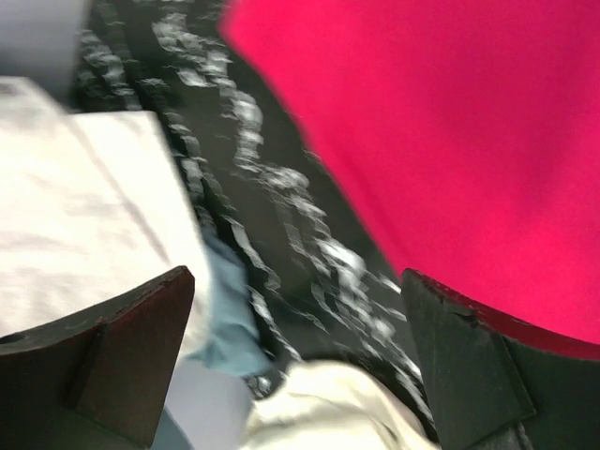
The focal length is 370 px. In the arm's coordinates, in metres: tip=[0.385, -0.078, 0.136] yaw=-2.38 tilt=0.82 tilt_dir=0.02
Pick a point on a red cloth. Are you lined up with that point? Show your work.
Red cloth: at (448, 112)
Going straight down, the gripper lands at: (414, 209)
Offset right in the picture: about 0.013 m
Offset up in the picture: about 0.062 m
Picture right, in the arm's axes = (cos(yaw), sin(yaw)) = (cos(-2.38), sin(-2.38)) = (-0.724, -0.690)
Picture up, in the arm's axes = (-sin(yaw), cos(yaw)) = (0.690, -0.724)
Move = offset right * picture right + offset up * picture up = 0.013 * (-0.724, -0.690) + 0.062 * (0.690, -0.724) = (0.033, -0.054) m
Goal = tip + move = (0.385, -0.078) + (0.033, -0.054) = (0.418, -0.132) m
Distance to move = sqrt(0.033^2 + (-0.054)^2) = 0.063 m
Lined up (within 0.02 m)? 0.063 >= 0.02, so no
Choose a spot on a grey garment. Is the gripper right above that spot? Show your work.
Grey garment: at (232, 352)
Going straight down, the gripper lands at: (414, 209)
Offset right in the picture: about -0.158 m
Offset up in the picture: about -0.176 m
Picture right, in the arm's axes = (cos(yaw), sin(yaw)) = (cos(-2.38), sin(-2.38)) = (-0.724, -0.690)
Picture up, in the arm's axes = (-sin(yaw), cos(yaw)) = (0.690, -0.724)
Move = offset right * picture right + offset up * picture up = -0.158 * (-0.724, -0.690) + (-0.176) * (0.690, -0.724) = (-0.007, 0.236) m
Goal = tip + move = (0.385, -0.078) + (-0.007, 0.236) = (0.378, 0.158) m
Distance to move = sqrt((-0.007)^2 + 0.236^2) = 0.236 m
Lined up (within 0.02 m)? 0.236 >= 0.02, so no
